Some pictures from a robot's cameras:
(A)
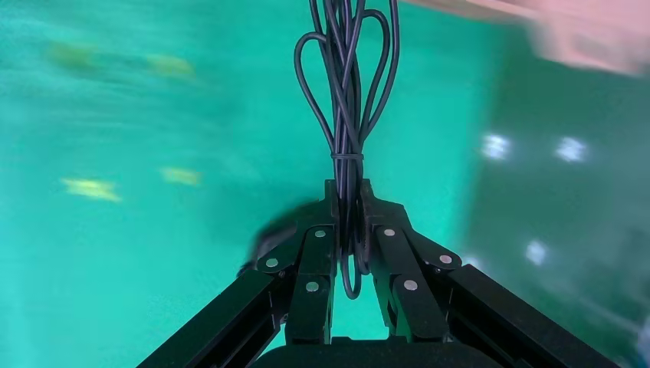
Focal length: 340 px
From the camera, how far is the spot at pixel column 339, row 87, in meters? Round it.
About 0.13 metres.
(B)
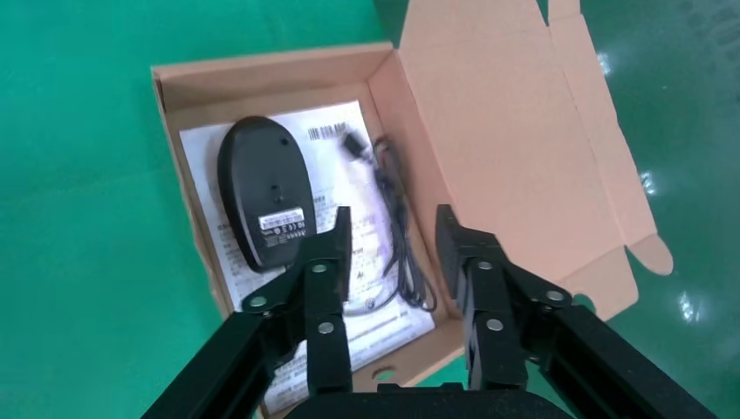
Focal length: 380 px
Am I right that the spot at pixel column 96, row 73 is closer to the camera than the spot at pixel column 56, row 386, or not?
No.
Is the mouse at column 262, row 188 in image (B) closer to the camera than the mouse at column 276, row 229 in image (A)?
Yes.
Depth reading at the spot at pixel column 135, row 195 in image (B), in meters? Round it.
About 0.25 metres.
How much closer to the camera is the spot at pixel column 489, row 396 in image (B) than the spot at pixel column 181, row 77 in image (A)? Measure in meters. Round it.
0.15 metres.
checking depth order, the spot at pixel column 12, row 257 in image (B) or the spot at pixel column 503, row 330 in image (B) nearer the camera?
The spot at pixel column 503, row 330 in image (B).
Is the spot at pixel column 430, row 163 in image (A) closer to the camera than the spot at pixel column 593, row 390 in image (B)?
No.
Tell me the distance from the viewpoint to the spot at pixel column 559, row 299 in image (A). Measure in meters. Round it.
About 0.51 metres.
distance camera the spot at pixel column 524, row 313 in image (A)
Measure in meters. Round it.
About 0.08 metres.
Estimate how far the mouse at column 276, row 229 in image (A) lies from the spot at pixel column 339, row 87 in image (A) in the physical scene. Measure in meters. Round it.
About 0.18 metres.
